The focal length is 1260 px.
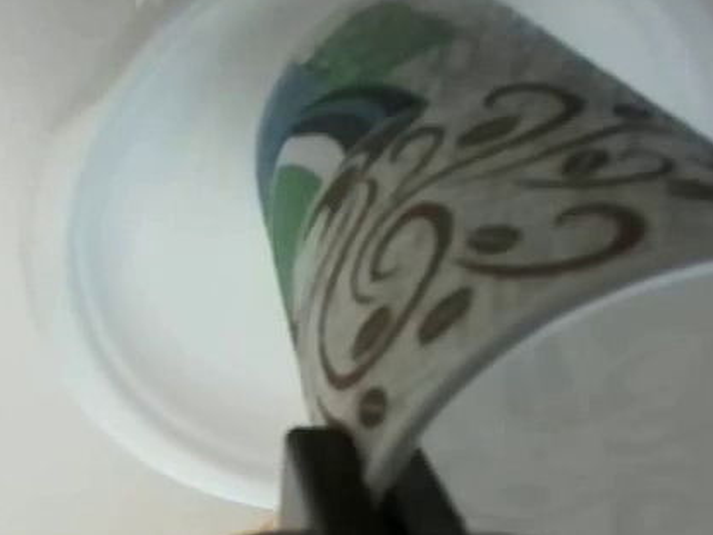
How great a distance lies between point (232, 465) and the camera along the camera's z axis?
291 millimetres

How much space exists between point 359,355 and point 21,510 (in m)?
0.317

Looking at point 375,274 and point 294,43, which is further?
point 294,43

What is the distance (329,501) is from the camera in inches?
5.67

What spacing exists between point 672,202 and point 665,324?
29 millimetres

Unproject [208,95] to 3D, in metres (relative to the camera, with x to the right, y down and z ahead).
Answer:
(-0.029, -0.033, 0.248)

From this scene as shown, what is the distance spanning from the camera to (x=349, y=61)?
0.221 metres

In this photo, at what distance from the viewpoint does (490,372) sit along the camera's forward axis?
0.151 meters

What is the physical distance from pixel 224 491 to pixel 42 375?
5.93 inches

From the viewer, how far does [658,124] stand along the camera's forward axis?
18.5 cm

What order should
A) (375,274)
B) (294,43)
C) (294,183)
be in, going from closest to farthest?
(375,274)
(294,183)
(294,43)

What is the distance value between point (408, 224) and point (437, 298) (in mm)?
17

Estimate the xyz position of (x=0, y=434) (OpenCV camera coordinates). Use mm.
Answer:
(-125, 58, 429)

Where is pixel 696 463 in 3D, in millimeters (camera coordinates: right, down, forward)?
(49, 29, 195)

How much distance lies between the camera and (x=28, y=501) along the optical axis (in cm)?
44.8

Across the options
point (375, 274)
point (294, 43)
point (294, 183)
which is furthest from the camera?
point (294, 43)

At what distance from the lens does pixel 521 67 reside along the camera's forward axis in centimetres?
20.0

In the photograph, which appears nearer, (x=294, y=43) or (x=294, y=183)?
(x=294, y=183)

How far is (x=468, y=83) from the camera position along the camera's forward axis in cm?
19.8

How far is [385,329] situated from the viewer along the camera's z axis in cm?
16.7

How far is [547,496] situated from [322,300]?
4.5cm

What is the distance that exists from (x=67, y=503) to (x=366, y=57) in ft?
0.932
